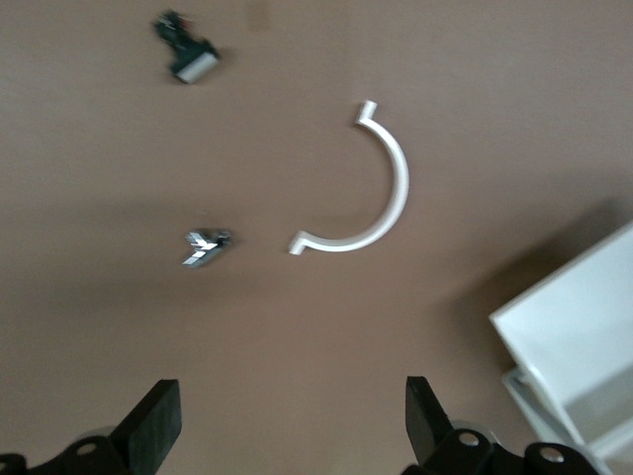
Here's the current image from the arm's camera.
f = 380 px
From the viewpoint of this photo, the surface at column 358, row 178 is 45.8 cm away.
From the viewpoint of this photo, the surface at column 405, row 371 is 54.0 cm away.
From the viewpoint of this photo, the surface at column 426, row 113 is 44.3 cm away.
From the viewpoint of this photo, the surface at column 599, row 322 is 45.3 cm away.
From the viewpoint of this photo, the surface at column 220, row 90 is 41.8 cm away.
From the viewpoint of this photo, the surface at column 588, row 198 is 49.0 cm away.
